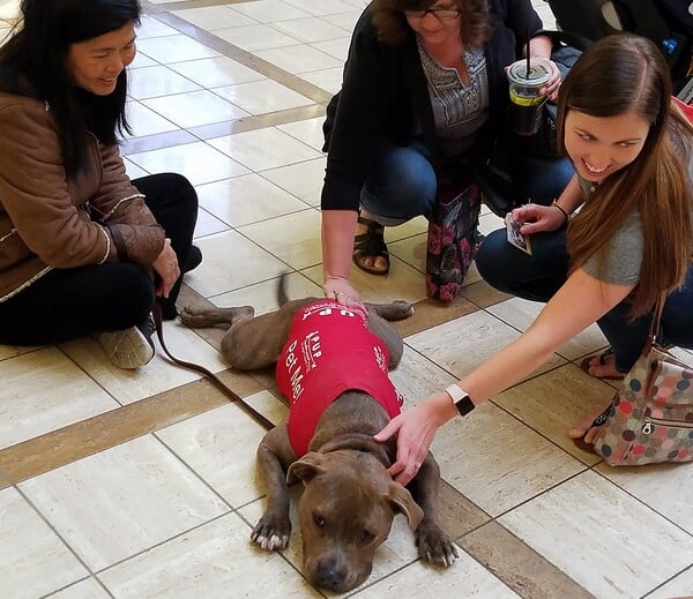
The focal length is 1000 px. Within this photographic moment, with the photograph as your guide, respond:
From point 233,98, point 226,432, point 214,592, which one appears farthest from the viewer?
point 233,98

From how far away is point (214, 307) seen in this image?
2.96 meters

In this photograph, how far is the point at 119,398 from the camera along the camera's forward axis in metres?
2.57

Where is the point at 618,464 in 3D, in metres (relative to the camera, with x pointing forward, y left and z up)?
(2.48, -0.67, -0.41)

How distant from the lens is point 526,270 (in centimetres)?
278

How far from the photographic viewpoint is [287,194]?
374 cm

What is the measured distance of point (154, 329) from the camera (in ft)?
9.33

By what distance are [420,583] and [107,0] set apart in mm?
1463

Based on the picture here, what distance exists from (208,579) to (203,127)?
2553mm

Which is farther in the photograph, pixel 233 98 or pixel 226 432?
pixel 233 98

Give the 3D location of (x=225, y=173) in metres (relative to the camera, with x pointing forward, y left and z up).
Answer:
(3.83, 0.46, 0.48)

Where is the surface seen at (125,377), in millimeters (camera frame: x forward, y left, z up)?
(2652, 586, -208)

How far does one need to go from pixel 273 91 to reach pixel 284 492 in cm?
285

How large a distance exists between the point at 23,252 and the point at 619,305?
4.99ft

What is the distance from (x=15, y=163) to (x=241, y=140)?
5.96 ft

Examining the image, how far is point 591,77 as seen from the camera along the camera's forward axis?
211 centimetres

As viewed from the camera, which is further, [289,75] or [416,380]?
[289,75]

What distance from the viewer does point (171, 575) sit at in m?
2.04

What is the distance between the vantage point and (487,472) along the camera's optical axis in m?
2.45

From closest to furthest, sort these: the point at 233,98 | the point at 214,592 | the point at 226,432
1. the point at 214,592
2. the point at 226,432
3. the point at 233,98

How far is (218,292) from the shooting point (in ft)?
10.1

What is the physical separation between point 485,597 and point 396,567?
0.20m

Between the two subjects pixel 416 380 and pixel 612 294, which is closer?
pixel 612 294
